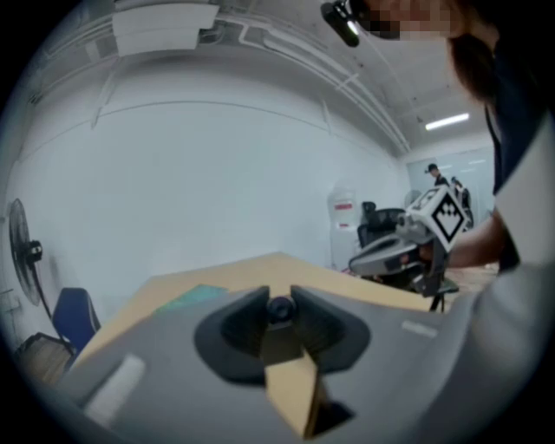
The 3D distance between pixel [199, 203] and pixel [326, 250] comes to 129.1 cm.
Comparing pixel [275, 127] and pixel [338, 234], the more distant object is pixel [338, 234].
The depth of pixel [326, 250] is 137.6 cm.
